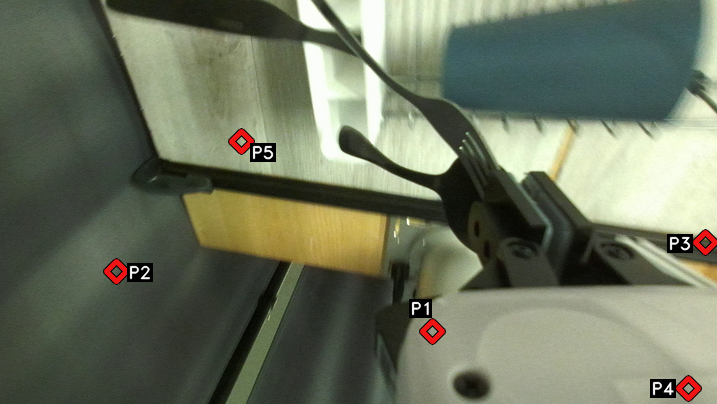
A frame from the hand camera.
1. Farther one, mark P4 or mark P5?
Mark P5.
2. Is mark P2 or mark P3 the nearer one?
Mark P3.
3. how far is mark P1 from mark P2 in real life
Roughly 53.0 cm.
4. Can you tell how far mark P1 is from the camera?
Roughly 7.4 cm.
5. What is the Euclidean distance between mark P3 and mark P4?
Roughly 43.4 cm.
